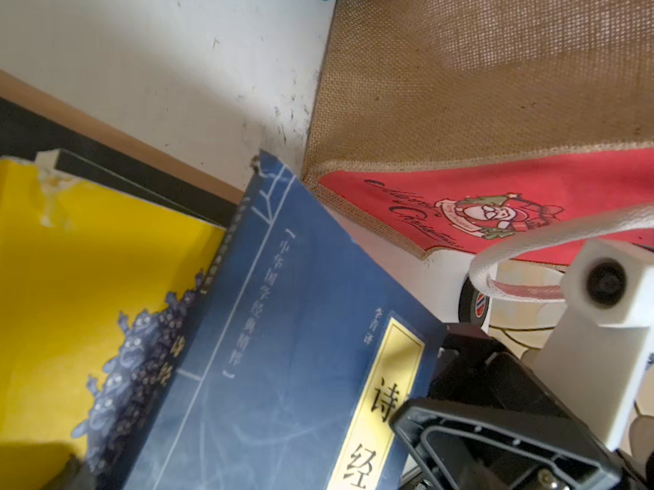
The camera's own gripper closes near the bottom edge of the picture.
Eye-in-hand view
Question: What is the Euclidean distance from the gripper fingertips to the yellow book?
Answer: 69 mm, roughly.

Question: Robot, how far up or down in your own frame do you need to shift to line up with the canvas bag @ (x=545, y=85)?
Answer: Around 83 mm up, I think.

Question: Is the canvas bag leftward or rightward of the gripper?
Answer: Right, as far as I can tell.

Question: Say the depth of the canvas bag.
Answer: It's 217 mm away.

